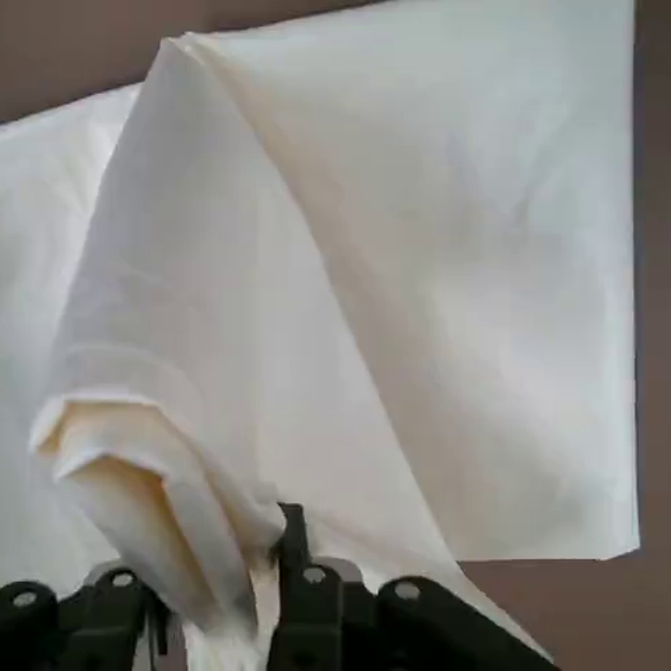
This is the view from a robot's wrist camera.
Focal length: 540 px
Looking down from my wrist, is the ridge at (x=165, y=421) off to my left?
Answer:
Yes
